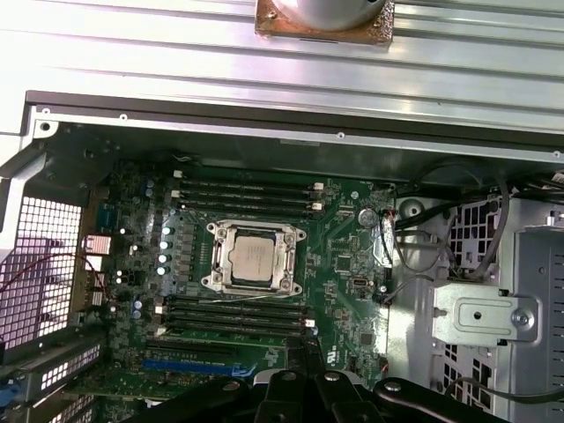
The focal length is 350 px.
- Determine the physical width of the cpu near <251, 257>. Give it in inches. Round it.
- 2 in.
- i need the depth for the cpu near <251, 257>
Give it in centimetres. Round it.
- 35 cm.
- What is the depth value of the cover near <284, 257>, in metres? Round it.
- 0.35 m.
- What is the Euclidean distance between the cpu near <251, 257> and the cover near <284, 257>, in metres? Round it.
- 0.03 m.
